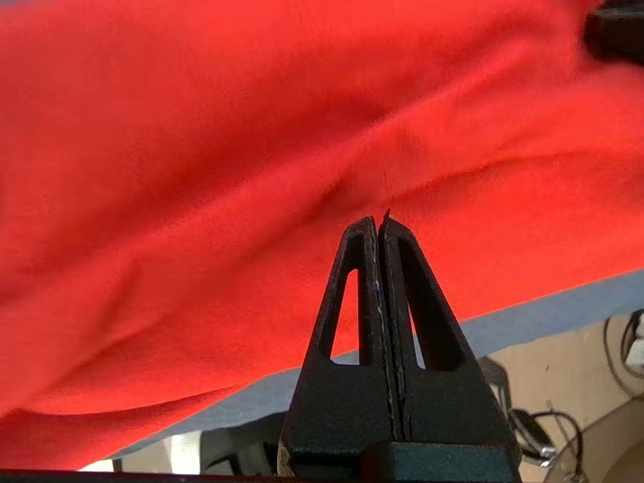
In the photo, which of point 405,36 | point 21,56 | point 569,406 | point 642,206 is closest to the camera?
point 21,56

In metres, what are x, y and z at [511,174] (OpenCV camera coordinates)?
(0.070, -0.025, 0.157)

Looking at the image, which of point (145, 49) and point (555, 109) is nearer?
point (145, 49)

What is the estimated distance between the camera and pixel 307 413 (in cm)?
7.4

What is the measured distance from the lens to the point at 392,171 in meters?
0.142

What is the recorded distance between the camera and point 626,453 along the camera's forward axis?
97.4cm

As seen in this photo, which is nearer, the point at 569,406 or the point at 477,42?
the point at 477,42

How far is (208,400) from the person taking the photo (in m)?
0.140

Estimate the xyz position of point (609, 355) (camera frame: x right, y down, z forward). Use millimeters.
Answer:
(630, 249, 921)

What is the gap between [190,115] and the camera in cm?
11.9

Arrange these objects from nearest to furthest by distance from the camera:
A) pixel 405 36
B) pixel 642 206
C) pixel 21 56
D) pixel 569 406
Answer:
pixel 21 56, pixel 405 36, pixel 642 206, pixel 569 406

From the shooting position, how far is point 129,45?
0.367 ft

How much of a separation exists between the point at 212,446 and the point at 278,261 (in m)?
0.490

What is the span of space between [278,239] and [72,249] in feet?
0.187

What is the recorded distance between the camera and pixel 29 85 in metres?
0.109

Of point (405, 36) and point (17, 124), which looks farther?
point (405, 36)

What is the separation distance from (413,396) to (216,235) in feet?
0.256

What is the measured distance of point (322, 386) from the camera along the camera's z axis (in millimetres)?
78

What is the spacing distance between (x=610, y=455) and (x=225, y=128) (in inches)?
47.71

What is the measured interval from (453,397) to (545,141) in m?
0.119

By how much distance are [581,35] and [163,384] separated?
0.594 feet

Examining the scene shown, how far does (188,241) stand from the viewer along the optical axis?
129 mm

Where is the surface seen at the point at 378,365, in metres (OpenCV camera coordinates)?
(0.011, 0.023, 0.081)
